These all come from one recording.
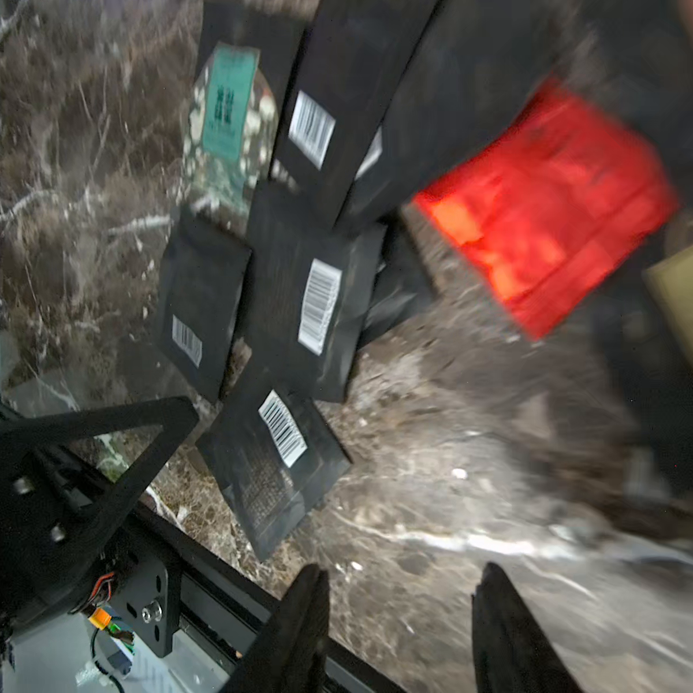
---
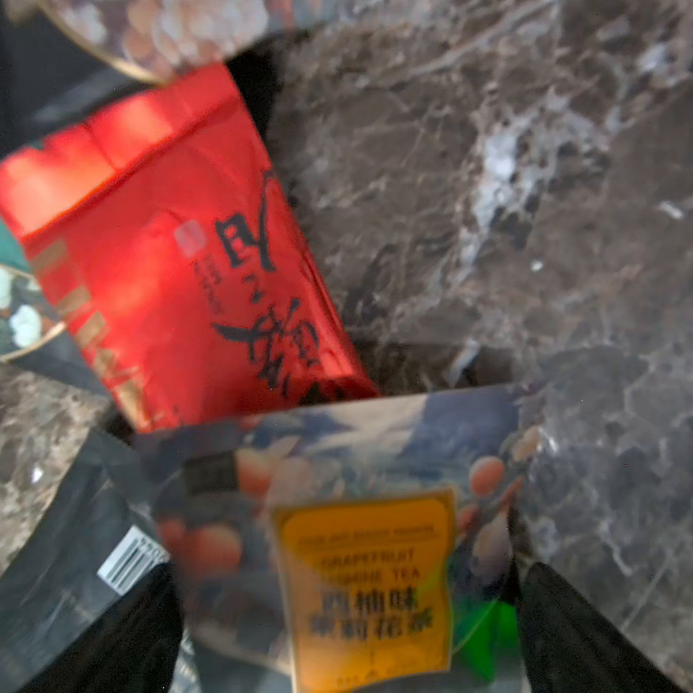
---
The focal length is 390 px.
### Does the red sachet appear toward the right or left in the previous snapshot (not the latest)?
right

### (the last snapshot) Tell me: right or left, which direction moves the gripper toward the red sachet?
left

